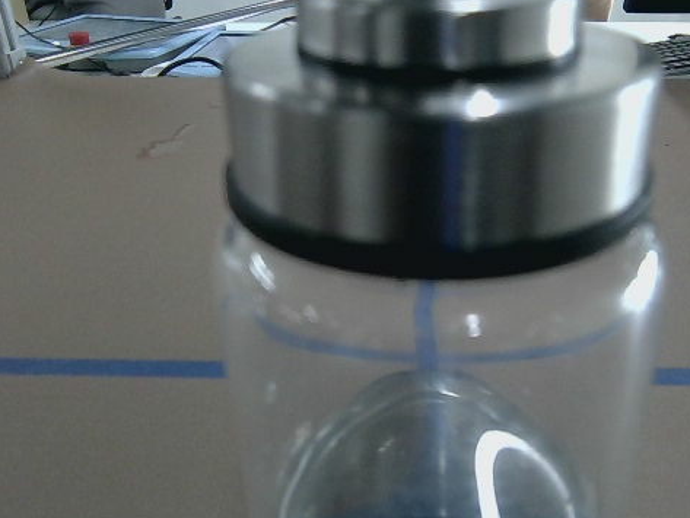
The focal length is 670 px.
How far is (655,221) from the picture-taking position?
37.3 centimetres

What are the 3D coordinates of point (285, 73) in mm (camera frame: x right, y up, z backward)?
(-15, 48, -174)

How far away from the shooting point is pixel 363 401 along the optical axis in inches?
9.34

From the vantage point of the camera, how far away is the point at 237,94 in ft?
0.573

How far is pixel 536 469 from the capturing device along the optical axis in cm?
22.7

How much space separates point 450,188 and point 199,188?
300 millimetres

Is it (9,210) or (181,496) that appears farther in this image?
(9,210)

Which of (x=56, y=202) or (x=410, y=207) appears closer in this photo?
(x=410, y=207)

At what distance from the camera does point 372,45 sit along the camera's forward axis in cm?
14.9

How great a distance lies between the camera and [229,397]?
0.271 metres

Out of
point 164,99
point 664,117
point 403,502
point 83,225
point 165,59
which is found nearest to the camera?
point 403,502

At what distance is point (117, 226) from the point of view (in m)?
0.392

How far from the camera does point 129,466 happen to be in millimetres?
244

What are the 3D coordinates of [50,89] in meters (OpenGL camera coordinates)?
(-0.259, 0.150, -0.608)

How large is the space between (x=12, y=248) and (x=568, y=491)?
1.004 feet

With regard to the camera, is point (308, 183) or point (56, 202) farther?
point (56, 202)

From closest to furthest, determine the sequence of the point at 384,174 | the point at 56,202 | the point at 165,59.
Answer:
the point at 384,174 → the point at 56,202 → the point at 165,59

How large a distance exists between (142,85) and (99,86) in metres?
0.036

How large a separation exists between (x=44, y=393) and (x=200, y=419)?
0.066m

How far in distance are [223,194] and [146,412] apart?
18.2 centimetres

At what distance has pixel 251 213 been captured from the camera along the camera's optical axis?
0.646 feet

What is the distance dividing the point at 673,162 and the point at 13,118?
49.8cm

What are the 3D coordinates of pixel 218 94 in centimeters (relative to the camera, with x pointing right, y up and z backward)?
(-11.0, 14.4, -59.2)
